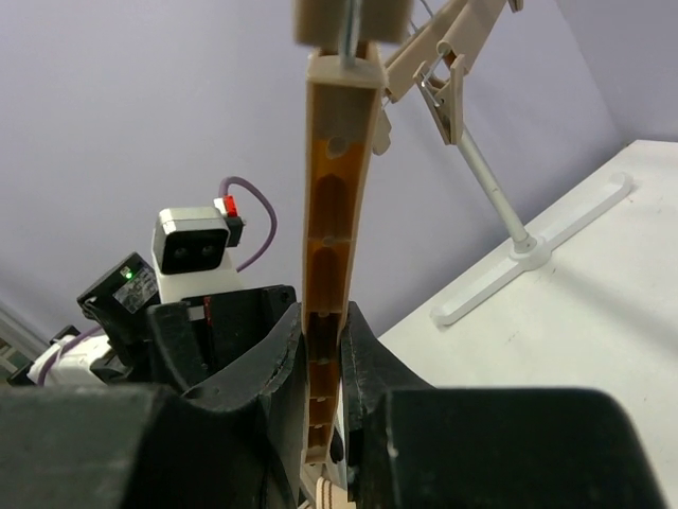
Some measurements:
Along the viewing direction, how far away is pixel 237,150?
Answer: 673 mm.
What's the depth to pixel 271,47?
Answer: 632 mm.
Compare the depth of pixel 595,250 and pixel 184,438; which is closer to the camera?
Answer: Pixel 184,438.
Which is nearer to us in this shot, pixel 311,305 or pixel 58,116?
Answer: Pixel 311,305.
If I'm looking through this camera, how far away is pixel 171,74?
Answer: 625 mm.
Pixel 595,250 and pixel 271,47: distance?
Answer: 562 mm.
